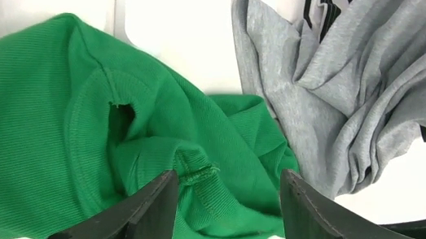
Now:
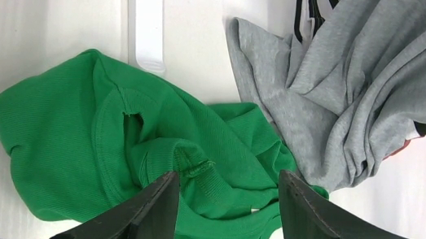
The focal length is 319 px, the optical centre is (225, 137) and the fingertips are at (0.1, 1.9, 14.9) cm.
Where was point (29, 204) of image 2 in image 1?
out of view
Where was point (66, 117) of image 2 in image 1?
[29, 102]
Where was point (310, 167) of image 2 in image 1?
[314, 172]
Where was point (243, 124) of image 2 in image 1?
[246, 121]
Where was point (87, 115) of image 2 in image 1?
[58, 102]
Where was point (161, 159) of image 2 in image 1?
[157, 164]
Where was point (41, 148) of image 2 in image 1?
out of view
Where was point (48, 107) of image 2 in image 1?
[4, 88]
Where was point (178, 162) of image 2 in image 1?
[174, 167]
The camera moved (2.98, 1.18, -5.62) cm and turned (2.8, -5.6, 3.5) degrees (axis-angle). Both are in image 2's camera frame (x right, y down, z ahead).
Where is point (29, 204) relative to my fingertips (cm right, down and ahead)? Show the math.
Same point in image 1: out of view, so can't triangulate
Depth: about 23.7 cm
Right of the camera: about -14.7 cm
Down from the camera: about 5.1 cm
From the fingertips = (right, down, depth) - fingertips = (-14.7, 5.1, 23.7) - (0.1, 1.9, 14.9) = (-14.8, 3.2, 8.8) cm
Would the fingertips close on that exact spot? no
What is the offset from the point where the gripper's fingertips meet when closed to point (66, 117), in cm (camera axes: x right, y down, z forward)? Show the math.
Same point in image 1: (29, 102)
Lens distortion: small
With the camera's turn undone = (29, 102) rotated by (-2.8, 5.6, -3.5) degrees = (69, 130)
Shift in y = 130 - 117 = 13 px
Pixels from centre = 130 - 137 = -7 px
Depth = (focal length * move down - pixels from centre * move ahead) / shift = (319 * 1.18 - (-7) * (-5.62)) / 13 = (376.42 - 39.34) / 13 = 337.08 / 13 = 25.9 cm
Right of the camera = (x - centre x) * depth / focal length = (66 - 225) * 25.9 / 319 = -12.9 cm
Down from the camera = (y - centre y) * depth / focal length = (117 - 137) * 25.9 / 319 = -1.6 cm
From the fingertips = (right, down, depth) - fingertips = (-12.9, -1.6, 25.9) - (0.1, 1.9, 14.9) = (-13.0, -3.5, 11.0) cm
Would the fingertips close on that exact spot? no
